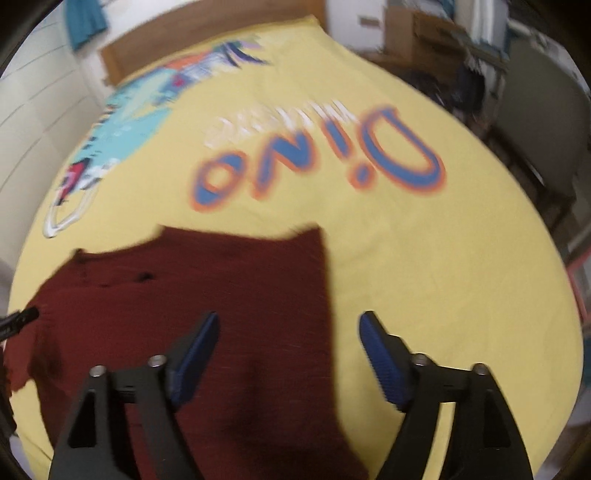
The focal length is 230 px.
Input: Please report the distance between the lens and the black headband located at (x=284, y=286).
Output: This photo doesn't show any black headband.
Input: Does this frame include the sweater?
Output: Yes
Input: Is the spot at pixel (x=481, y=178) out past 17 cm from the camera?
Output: Yes
